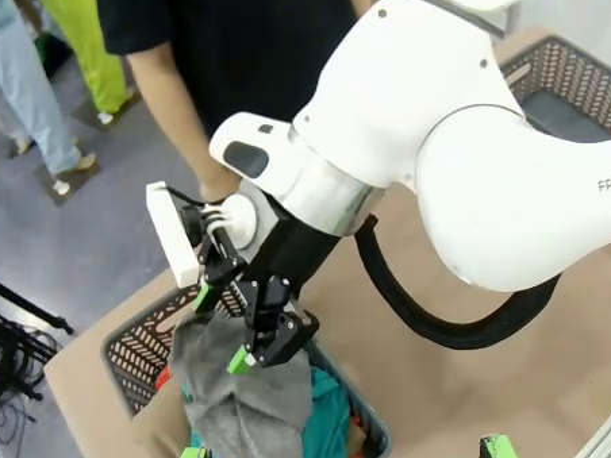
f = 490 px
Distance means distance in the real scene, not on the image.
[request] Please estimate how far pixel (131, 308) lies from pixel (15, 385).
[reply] approx. 114.6 cm
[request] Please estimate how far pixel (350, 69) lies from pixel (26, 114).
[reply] approx. 194.7 cm
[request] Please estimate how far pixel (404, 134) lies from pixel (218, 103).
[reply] approx. 56.6 cm
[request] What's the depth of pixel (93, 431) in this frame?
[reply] approx. 61.6 cm
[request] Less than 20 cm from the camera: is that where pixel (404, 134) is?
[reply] no
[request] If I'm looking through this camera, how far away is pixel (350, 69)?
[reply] approx. 29.1 cm
